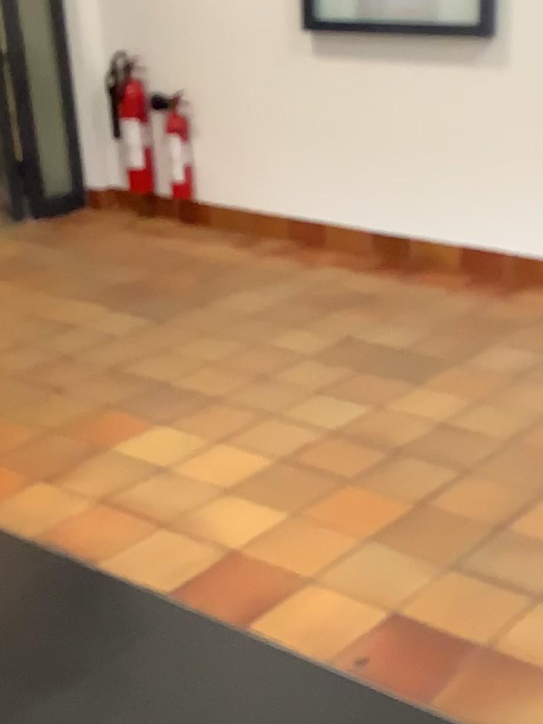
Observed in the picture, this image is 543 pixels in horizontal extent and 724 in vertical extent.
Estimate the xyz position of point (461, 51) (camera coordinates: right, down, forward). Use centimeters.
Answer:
(79, -128, 504)

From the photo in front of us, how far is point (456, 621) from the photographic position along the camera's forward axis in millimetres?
2680

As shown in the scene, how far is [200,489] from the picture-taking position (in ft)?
11.0

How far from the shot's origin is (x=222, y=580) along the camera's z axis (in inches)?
114

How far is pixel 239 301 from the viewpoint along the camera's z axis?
492 cm

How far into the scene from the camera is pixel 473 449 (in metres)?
3.53

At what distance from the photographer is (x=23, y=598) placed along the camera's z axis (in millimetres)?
2855

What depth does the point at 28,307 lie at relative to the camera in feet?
16.1

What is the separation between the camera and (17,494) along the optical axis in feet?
11.0

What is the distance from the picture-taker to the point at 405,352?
4.33 metres
